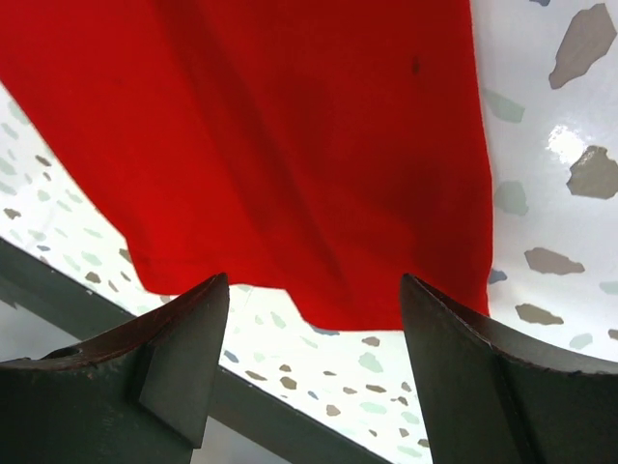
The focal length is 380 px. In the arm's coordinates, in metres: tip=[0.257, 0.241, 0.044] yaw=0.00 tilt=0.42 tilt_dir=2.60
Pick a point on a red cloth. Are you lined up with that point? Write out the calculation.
Red cloth: at (293, 145)
Where the gripper would land: (337, 239)
Gap right in the picture ≈ -0.019 m
Gap up in the picture ≈ 0.043 m
Picture right, in the arm's axes = (cos(yaw), sin(yaw)) = (cos(0.00), sin(0.00)) = (1.000, 0.000)
Picture up, in the arm's axes = (-sin(yaw), cos(yaw)) = (0.000, 1.000)
Move = gap right × picture right + gap up × picture up = -0.019 × (1.000, 0.000) + 0.043 × (0.000, 1.000) = (-0.019, 0.043) m
Target = tip + move = (0.257, 0.241) + (-0.019, 0.043) = (0.238, 0.284) m
Length of the move = √((-0.019)² + 0.043²) = 0.047 m
Lined up (within 0.02 m)? 0.047 ≥ 0.02, so no
